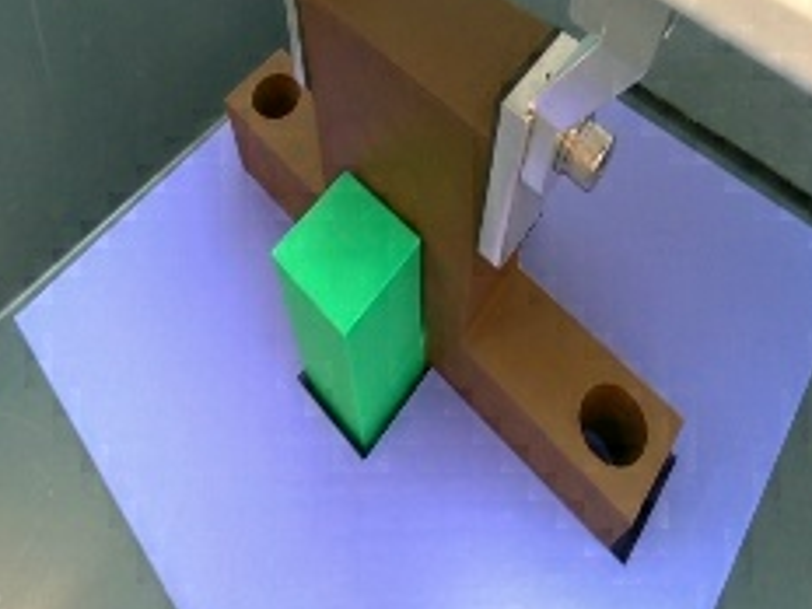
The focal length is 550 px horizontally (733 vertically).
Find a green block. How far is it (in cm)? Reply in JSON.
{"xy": [348, 271], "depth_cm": 14.7}
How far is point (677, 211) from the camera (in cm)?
21.5
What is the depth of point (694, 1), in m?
0.07
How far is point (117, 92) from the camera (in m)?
0.29
